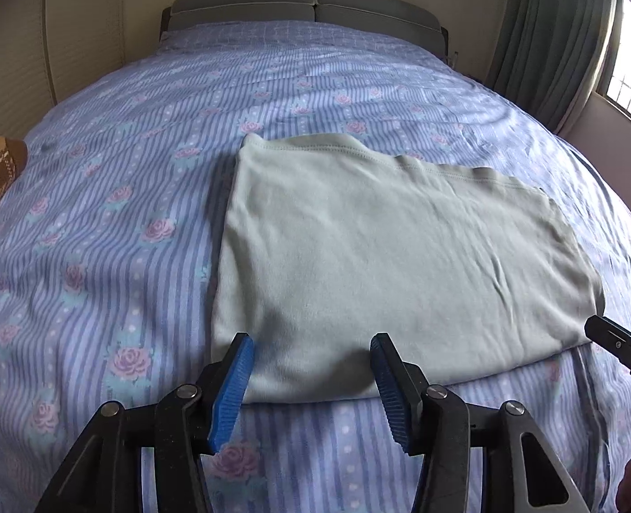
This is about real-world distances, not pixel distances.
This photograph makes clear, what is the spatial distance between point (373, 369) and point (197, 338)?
82mm

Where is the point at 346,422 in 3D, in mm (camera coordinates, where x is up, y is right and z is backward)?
(-73, 14, -105)

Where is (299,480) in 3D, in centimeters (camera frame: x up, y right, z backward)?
(-9.2, -0.6, -8.6)

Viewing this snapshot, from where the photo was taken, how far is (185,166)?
195 millimetres

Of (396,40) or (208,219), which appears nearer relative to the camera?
(208,219)

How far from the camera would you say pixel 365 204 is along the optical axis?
0.185 meters

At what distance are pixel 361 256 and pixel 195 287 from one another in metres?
0.094

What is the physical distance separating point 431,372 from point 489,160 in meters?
0.278

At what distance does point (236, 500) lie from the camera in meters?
0.076

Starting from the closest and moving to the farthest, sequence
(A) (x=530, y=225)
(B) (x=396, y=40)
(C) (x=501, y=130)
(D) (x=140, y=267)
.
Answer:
(D) (x=140, y=267), (A) (x=530, y=225), (C) (x=501, y=130), (B) (x=396, y=40)

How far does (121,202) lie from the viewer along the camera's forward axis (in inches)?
6.58

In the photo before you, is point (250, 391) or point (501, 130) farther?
point (501, 130)

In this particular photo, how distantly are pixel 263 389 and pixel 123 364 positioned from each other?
70 mm

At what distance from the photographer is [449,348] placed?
13.1 centimetres

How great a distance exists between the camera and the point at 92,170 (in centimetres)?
18.8

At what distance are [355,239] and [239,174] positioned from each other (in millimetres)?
89

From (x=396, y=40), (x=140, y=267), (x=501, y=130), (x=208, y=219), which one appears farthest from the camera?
(x=396, y=40)

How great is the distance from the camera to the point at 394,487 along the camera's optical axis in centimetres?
8.7

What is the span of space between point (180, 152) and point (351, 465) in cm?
25.0

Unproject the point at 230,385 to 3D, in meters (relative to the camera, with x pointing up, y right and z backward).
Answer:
(-0.042, -0.028, -0.080)

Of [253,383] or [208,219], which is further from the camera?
[208,219]

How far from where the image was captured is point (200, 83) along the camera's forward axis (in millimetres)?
343

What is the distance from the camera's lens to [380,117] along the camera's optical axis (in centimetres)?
28.8
